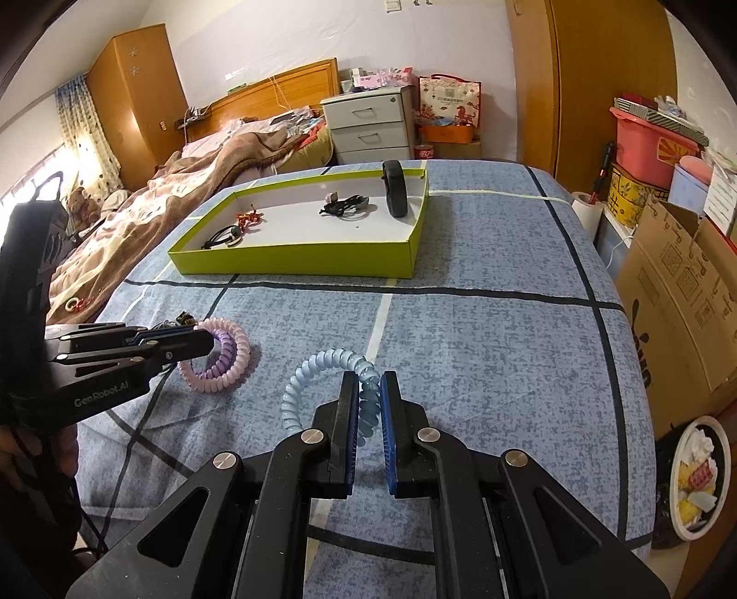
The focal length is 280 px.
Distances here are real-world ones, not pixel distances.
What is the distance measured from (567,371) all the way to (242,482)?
0.546ft

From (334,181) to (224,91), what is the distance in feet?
7.29

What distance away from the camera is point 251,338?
19.6cm

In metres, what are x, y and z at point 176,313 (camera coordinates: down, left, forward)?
(0.003, 0.192, 0.240)

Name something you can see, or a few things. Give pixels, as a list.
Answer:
- light blue coil tie (318, 364)

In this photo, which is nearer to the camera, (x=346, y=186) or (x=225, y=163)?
(x=346, y=186)

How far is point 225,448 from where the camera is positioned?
139mm

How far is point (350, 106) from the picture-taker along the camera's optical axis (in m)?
1.09

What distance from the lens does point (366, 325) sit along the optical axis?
187 mm

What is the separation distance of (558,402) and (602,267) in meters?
0.15

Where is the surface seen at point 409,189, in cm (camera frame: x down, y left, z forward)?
(-13.6, -4.9, 30.0)

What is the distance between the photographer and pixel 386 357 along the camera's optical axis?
0.17m

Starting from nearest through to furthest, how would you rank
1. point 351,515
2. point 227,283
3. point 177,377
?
point 351,515 → point 177,377 → point 227,283

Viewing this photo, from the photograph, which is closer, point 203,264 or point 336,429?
point 336,429

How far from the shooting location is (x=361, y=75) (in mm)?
1276

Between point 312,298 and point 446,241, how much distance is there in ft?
0.40

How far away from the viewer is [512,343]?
155 mm

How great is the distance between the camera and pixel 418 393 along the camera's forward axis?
5.81 inches
